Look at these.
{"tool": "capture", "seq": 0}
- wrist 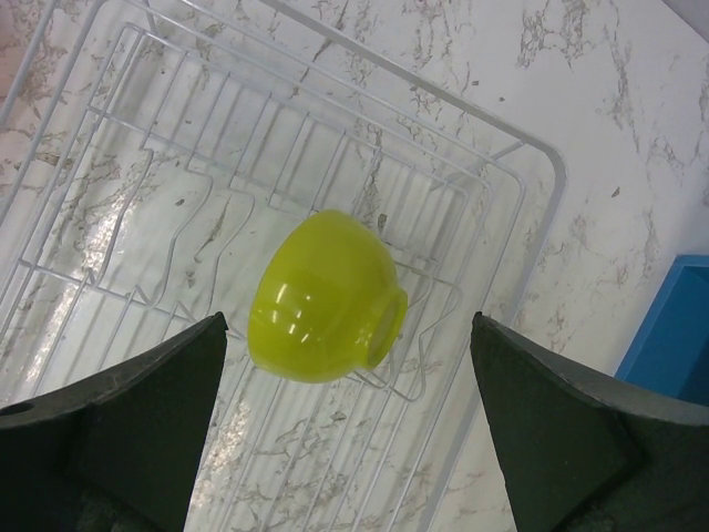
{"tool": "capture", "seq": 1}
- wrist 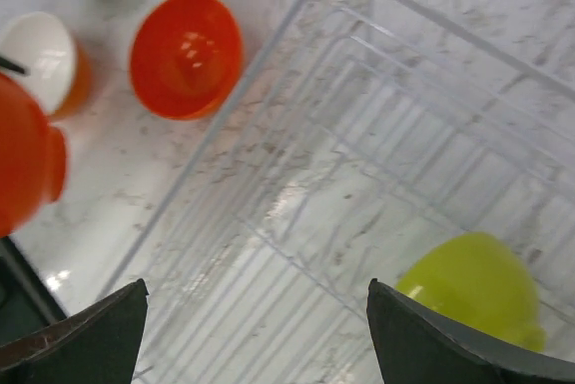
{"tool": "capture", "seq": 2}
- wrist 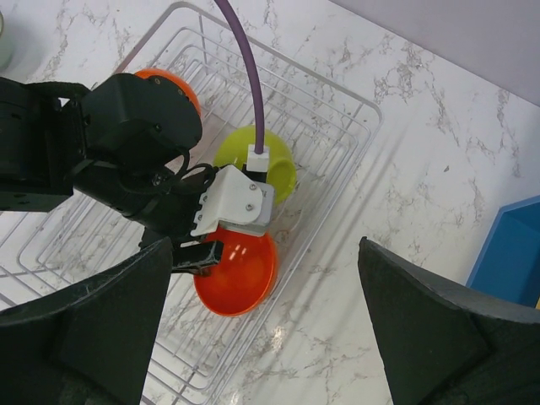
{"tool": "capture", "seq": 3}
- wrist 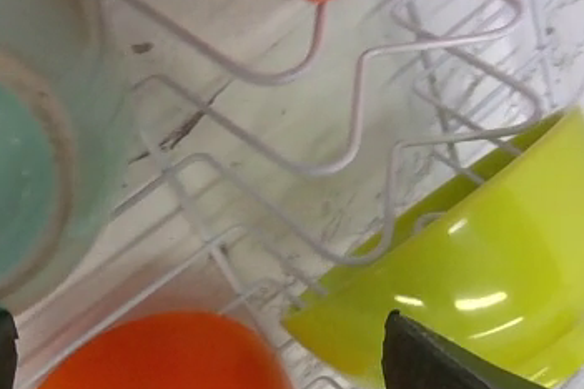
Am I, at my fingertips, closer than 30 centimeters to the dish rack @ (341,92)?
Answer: Yes
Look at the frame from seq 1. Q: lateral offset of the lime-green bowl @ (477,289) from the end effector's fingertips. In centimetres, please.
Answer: Right: 12.7 centimeters
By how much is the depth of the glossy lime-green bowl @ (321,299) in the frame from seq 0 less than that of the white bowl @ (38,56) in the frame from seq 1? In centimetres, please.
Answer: 20.8 centimeters
